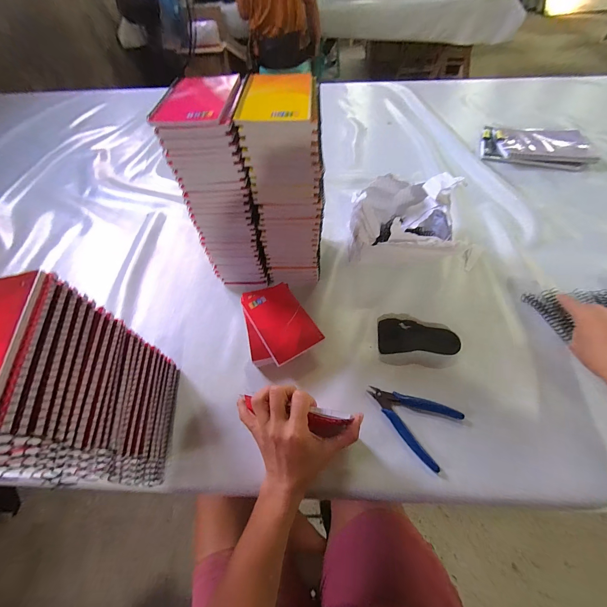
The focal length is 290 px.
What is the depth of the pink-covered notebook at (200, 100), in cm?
35.7
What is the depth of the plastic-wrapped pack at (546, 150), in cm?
72.8
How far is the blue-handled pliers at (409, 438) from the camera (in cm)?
39.5
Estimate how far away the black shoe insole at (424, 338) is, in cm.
45.9
